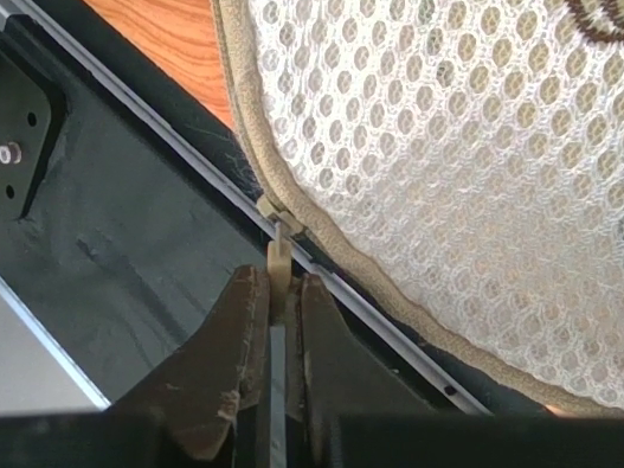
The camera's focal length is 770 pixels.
Find the depth of the spot at column 587, row 352. I need it in cm. Use a full sentence. -> The spot at column 587, row 352 is at a depth of 12.9 cm.
Report the point-to-point distance between the spot at column 356, row 155 and the spot at column 341, row 24. I need it in cm. Use a full sentence. -> The spot at column 341, row 24 lies at a distance from the spot at column 356, row 155 of about 2.2 cm.
How far from the camera would you say the spot at column 342, row 218 is? I need it in cm. Use a full sentence. -> From the viewpoint of this photo, the spot at column 342, row 218 is 13.2 cm away.
what's the real distance the spot at column 252, row 315 to the spot at column 342, row 218
I need it in cm. Use a full sentence. -> The distance from the spot at column 252, row 315 to the spot at column 342, row 218 is 2.6 cm.
Along the viewing direction, how far away is the spot at column 302, row 232? I need it in cm. Use a full sentence. -> From the viewpoint of this photo, the spot at column 302, row 232 is 13.7 cm away.
